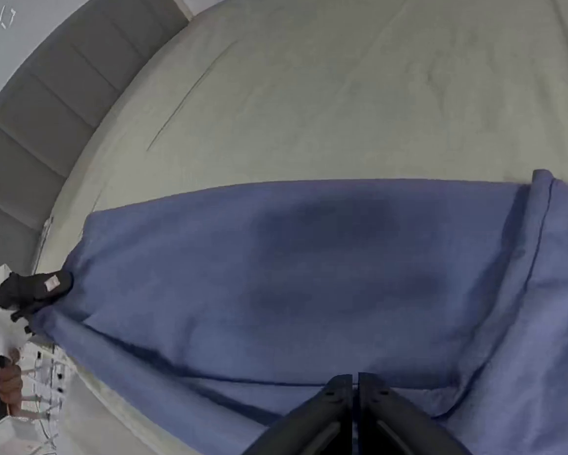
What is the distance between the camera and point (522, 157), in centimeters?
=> 13.0 centimeters
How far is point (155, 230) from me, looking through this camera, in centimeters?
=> 26.0 centimeters
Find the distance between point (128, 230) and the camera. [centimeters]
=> 28.6 centimeters
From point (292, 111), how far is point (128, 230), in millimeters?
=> 210 millimeters
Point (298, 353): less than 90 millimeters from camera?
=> no
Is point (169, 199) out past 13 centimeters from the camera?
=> yes
